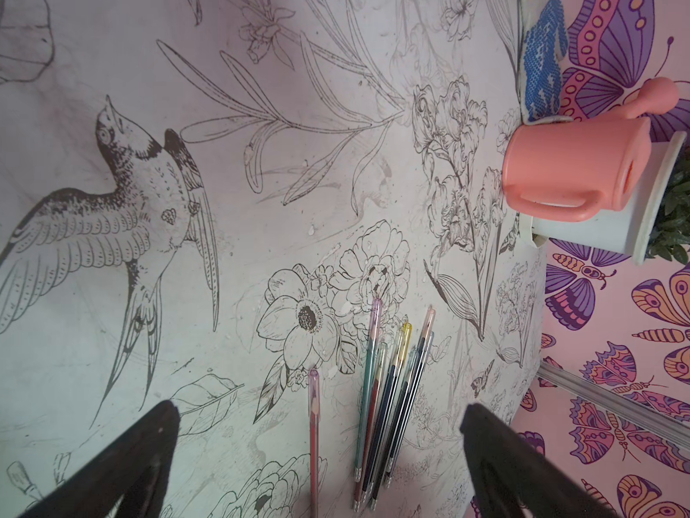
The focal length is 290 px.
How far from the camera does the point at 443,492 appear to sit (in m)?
0.57

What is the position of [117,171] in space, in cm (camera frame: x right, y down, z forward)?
(-10.5, -3.8, 12.5)

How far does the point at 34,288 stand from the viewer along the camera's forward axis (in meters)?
0.12

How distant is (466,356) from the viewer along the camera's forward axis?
0.48 meters

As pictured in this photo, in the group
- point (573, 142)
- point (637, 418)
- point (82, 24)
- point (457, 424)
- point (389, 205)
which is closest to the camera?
point (82, 24)

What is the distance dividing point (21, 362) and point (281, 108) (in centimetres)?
17.4

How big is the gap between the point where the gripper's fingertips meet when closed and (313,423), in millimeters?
191

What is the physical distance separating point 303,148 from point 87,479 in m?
0.17

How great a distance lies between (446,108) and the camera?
289 millimetres

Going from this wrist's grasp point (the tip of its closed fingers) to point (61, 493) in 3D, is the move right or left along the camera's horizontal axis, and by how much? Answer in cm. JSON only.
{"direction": "left", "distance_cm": 5.2}

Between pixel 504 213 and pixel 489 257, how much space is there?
65mm

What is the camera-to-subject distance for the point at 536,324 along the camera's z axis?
2.466ft

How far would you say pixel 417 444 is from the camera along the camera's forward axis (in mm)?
434

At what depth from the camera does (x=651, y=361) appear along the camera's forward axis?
69.8 centimetres

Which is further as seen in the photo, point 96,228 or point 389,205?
point 389,205

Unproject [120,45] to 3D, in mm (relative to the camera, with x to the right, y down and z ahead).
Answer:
(-97, -86, 116)

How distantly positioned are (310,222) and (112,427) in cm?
16.0

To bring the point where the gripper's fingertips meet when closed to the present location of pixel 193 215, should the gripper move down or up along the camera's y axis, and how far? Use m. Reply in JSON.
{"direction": "up", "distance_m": 0.071}

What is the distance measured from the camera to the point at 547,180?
1.232ft

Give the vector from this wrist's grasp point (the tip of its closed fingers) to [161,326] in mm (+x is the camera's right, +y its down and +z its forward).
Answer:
(-95, -14, 59)

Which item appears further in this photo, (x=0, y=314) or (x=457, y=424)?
(x=457, y=424)

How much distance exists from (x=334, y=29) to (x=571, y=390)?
105.7 centimetres

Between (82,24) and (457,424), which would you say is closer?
(82,24)

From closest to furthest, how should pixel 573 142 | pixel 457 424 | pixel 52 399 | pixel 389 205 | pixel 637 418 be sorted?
pixel 52 399
pixel 389 205
pixel 573 142
pixel 457 424
pixel 637 418

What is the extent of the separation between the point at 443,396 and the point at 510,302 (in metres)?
0.23

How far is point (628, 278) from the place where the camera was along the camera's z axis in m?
0.62

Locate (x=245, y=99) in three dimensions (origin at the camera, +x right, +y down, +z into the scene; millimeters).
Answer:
(-56, -84, 157)
